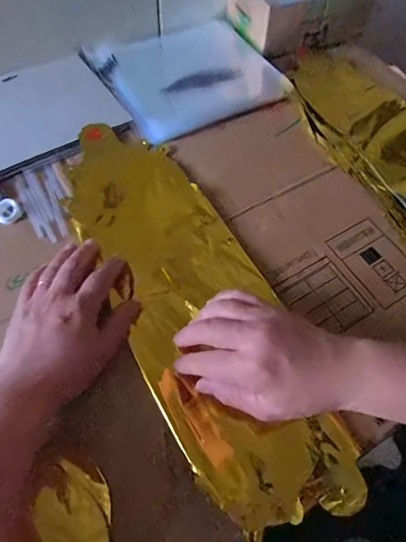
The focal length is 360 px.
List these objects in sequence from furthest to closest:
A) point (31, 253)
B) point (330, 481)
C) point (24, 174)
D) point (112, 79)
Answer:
1. point (112, 79)
2. point (24, 174)
3. point (31, 253)
4. point (330, 481)

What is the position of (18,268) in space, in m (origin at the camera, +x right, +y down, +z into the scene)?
(-0.185, -0.003, 0.365)

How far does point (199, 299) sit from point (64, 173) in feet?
0.729

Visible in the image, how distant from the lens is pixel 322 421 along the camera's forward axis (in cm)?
30.6

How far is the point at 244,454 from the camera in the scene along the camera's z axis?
0.294 metres

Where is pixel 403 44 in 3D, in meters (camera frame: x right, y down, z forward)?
(0.604, -0.683, 1.093)

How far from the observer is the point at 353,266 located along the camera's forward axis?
0.377m

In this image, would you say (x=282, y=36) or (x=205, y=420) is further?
(x=282, y=36)

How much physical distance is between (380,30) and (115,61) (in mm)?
987

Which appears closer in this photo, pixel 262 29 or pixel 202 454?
pixel 202 454

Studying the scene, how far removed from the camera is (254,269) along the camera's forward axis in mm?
356

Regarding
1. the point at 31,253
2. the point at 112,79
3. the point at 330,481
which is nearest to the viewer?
the point at 330,481

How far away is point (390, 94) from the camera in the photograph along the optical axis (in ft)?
1.700

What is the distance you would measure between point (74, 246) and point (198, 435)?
211 millimetres

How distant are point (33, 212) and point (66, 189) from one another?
44 mm

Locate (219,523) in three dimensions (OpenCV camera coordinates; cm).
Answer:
(1.2, 18.8, 27.0)

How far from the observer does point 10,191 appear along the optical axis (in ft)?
1.315

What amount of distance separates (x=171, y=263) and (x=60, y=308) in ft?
0.377

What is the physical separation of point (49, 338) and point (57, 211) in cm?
17.1

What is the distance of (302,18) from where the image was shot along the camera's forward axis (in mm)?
495

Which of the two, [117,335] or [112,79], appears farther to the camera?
[112,79]

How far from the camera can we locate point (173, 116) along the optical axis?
0.474m

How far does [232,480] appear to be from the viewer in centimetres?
28.3
